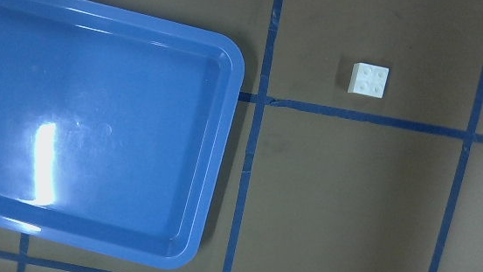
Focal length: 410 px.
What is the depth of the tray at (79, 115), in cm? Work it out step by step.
True size ≈ 26.2 cm
Edges: (41, 236), (99, 3)
Size in pixels = √((99 - 41)² + (236 - 3)²) = 240 px
Distance = focal length · true size / size in pixels = 410 · 26.2 / 240 = 44.8 cm
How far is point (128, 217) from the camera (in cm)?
48.3
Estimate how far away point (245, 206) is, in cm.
47.8
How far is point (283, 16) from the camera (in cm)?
44.8
